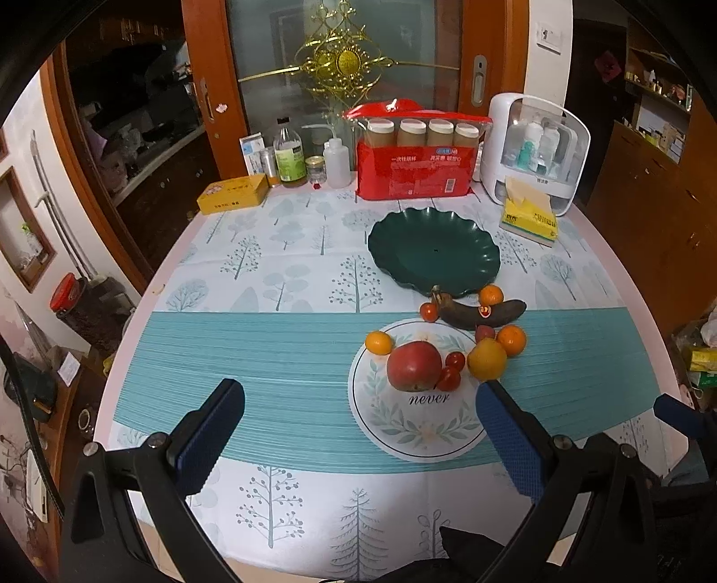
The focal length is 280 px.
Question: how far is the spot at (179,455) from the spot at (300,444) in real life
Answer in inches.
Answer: 10.4

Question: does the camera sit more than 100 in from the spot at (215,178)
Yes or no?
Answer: no

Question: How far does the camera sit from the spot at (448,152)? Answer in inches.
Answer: 20.0

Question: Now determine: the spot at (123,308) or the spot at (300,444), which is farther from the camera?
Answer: spot at (123,308)

